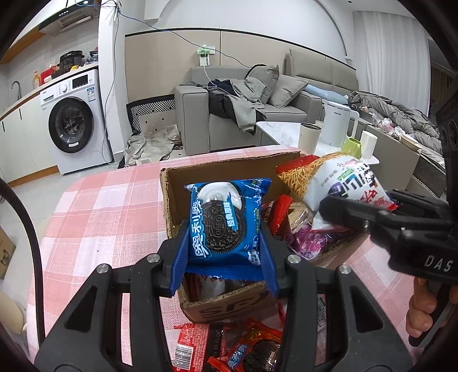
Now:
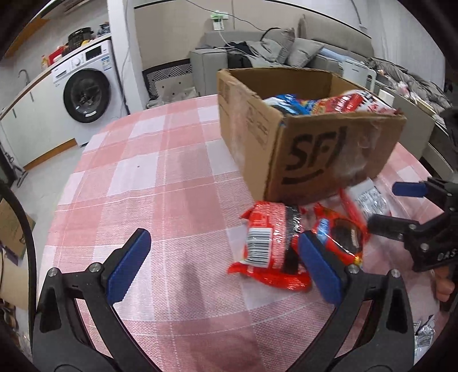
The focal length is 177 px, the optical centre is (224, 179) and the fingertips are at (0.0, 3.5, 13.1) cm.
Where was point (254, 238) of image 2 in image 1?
[179, 352]
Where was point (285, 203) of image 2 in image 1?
[211, 323]
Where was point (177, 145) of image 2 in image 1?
[131, 231]
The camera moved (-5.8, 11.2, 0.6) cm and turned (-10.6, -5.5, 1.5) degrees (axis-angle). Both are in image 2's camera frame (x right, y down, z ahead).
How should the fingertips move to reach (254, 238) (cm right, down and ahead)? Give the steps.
Same point in image 1: (179, 352)
Lens distortion: too large to triangulate
Depth: about 13.4 cm
Right of the camera: about 2.4 cm
Down from the camera: about 4.7 cm
Offset = (right, down, depth) - fingertips = (2.4, 4.7, 13.4) - (0.0, 3.5, 13.1) = (2.4, 1.2, 0.3) cm
Is that point where the fingertips would close? maybe
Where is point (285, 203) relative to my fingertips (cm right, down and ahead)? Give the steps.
Same point in image 1: (211, 323)
Lens distortion: too large to triangulate
Depth: about 17.3 cm
Right of the camera: about 6.3 cm
Down from the camera: about 2.4 cm
Offset = (right, down, depth) - fingertips = (6.3, 2.4, 17.3) - (0.0, 3.5, 13.1) = (6.3, -1.1, 4.2) cm
Is that point where the fingertips would close? no
